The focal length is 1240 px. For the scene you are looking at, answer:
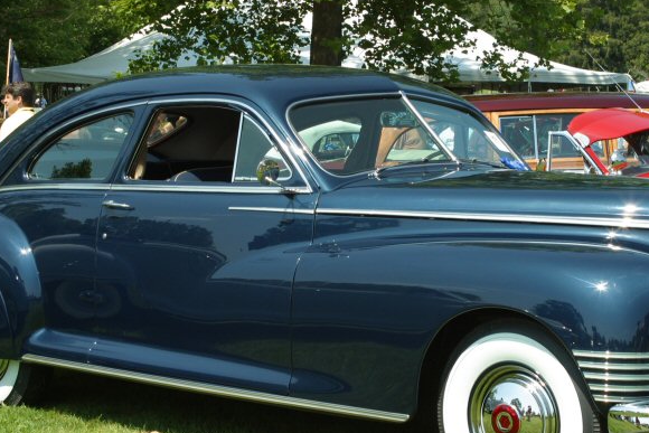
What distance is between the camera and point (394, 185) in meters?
5.75

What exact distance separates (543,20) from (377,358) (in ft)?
46.3

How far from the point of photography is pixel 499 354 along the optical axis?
5.06m

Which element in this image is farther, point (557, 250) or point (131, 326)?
point (131, 326)

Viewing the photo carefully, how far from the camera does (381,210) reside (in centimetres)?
552

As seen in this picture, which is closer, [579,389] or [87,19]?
[579,389]

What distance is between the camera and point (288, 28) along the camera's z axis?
20263mm

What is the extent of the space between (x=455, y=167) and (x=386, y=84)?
24.2 inches

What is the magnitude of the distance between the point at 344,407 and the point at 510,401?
813 millimetres

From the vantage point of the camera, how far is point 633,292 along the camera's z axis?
4.66 m

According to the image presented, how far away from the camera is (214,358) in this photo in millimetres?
5971

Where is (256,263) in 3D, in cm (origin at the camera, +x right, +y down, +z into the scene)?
(-32, 22, 579)

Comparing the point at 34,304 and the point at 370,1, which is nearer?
the point at 34,304

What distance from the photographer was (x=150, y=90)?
662 cm

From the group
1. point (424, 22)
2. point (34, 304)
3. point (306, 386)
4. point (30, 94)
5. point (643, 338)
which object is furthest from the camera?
point (424, 22)

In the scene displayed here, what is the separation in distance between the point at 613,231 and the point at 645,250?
15 centimetres

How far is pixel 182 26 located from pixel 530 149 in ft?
33.6

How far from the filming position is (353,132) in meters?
6.15

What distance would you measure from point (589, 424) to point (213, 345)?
1.95 metres

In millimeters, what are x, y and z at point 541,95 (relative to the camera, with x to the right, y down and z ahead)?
(2057, -1149, 11670)

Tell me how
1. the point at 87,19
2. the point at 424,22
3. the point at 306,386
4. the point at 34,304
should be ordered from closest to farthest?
the point at 306,386
the point at 34,304
the point at 424,22
the point at 87,19

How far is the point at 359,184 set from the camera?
5.82 meters

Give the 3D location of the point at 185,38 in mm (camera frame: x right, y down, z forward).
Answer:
(-2271, -2906, 20359)
